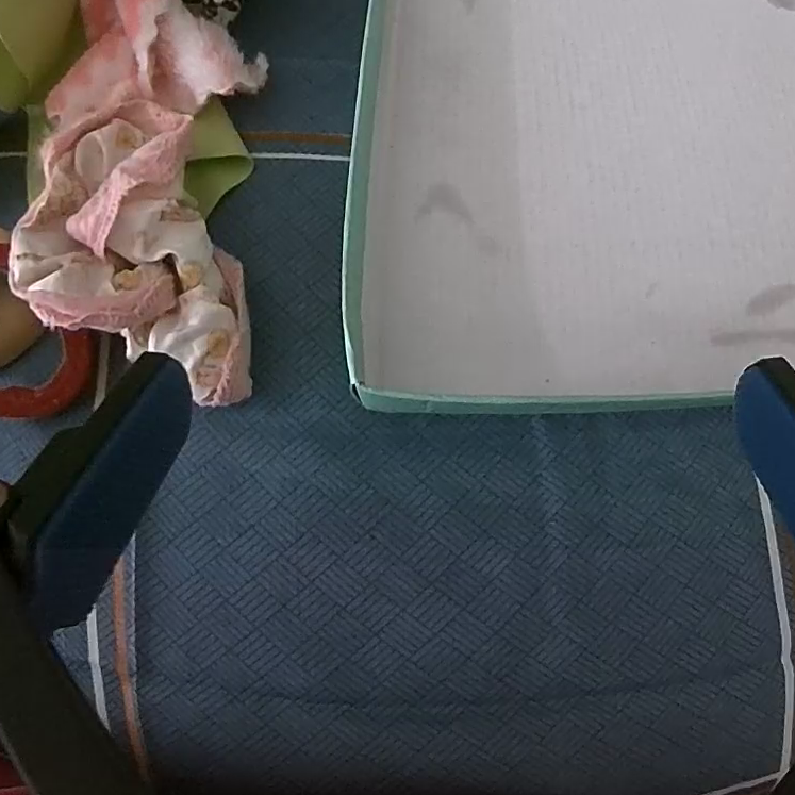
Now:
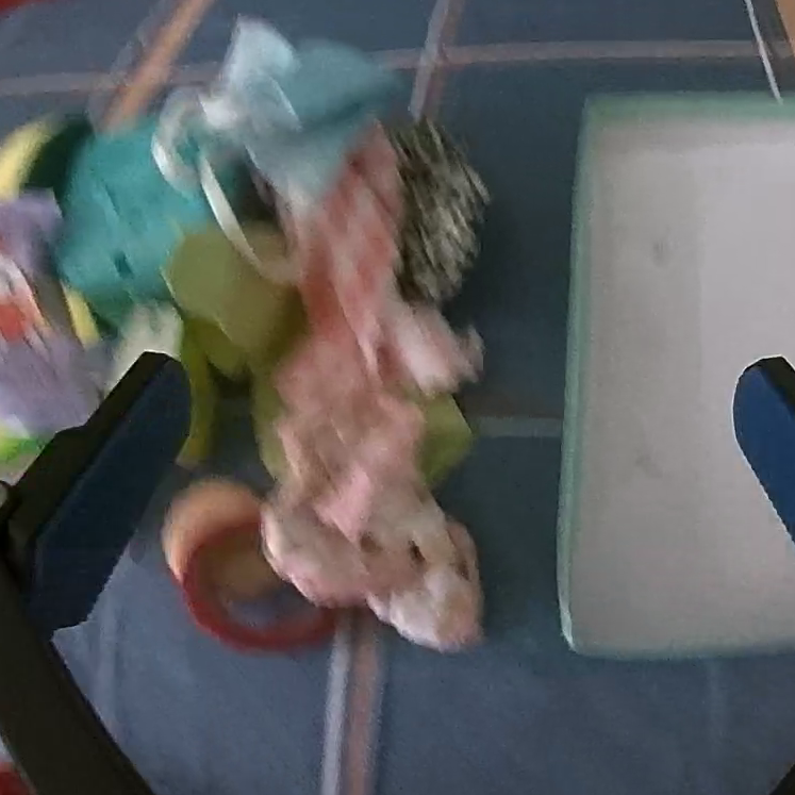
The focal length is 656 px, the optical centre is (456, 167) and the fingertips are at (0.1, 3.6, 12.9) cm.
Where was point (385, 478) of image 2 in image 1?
[144, 187]
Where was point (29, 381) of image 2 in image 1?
out of view
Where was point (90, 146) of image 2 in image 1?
out of view
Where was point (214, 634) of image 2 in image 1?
out of view
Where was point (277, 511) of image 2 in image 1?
[23, 228]
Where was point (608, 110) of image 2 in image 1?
out of view
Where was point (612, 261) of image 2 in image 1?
[416, 1]
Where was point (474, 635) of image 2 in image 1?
[239, 382]
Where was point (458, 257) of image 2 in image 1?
out of view
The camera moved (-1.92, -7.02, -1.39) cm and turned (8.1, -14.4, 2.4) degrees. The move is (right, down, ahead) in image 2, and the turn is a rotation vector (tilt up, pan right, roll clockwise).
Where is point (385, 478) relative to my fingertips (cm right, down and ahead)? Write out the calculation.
Match in image 1: (144, 187)
Lens distortion: too large to triangulate
Depth by eye ≈ 19.7 cm
Right of the camera ≈ -2.3 cm
Down from the camera ≈ 10.2 cm
From the fingertips = (right, down, depth) − fingertips = (-2.3, 10.2, 19.7) − (0.1, 3.6, 12.9) = (-2.4, 6.6, 6.8) cm
Between the fingers? no
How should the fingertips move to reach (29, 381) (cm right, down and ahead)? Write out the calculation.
Match in image 1: out of view, so can't triangulate
Depth by eye ≈ 21.5 cm
Right of the camera ≈ -17.4 cm
Down from the camera ≈ 8.7 cm
From the fingertips = (right, down, depth) − fingertips = (-17.4, 8.7, 21.5) − (0.1, 3.6, 12.9) = (-17.5, 5.1, 8.6) cm
Between the fingers? no
